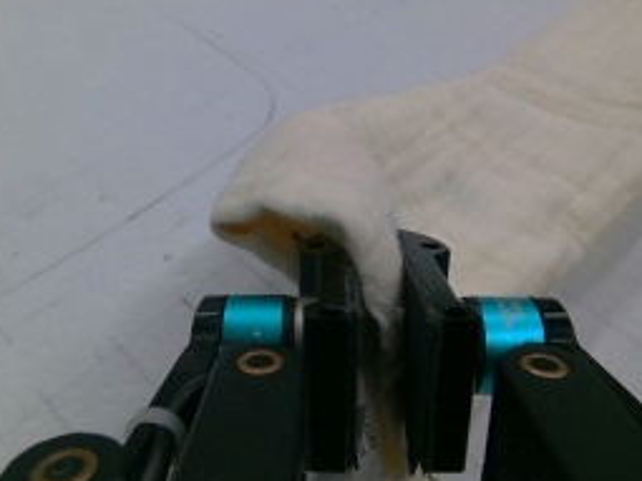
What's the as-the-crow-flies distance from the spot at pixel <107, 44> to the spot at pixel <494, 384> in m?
0.201 metres
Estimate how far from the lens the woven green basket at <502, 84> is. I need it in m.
not in view
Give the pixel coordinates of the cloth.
<522, 139>
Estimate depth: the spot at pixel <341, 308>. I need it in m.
0.080 metres
